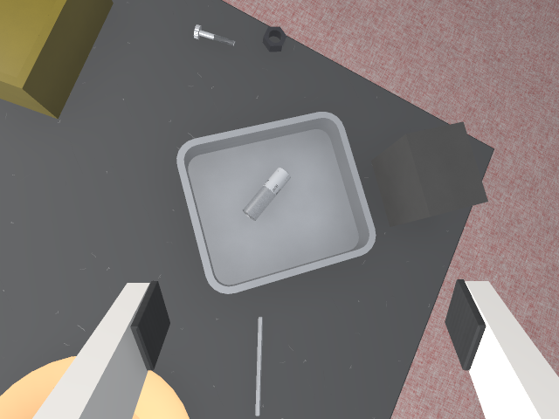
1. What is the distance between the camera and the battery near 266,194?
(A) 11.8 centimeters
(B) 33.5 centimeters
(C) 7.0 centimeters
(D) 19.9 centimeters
(B)
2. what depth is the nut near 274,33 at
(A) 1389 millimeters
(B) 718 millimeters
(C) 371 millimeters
(C)
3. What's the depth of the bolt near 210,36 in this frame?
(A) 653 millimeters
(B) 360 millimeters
(B)
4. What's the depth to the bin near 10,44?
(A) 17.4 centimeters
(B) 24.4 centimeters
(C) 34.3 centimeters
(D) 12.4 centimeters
(C)
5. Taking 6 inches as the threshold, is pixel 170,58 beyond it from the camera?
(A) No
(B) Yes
(B)
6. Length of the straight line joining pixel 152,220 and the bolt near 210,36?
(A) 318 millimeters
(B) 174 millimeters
(B)
